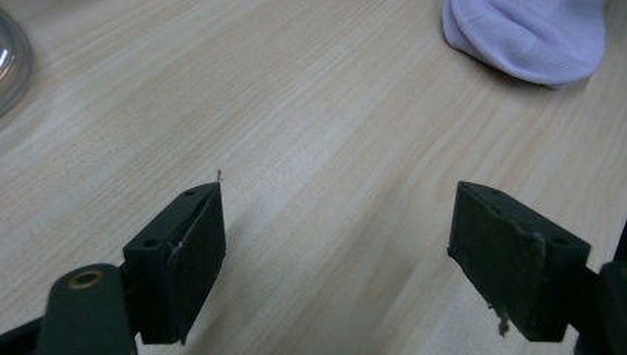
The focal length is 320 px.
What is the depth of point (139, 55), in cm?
14.0
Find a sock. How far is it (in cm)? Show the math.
Position in the image: (536, 39)
Edge pixels: (450, 43), (604, 43)
Apparent span = 604 - 450 = 154 px
Real span ≈ 7.8 cm
Depth = focal length · real span / apparent span = 320 · 7.8 / 154 = 16.2 cm
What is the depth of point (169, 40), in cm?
14.6
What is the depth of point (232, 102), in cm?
13.5
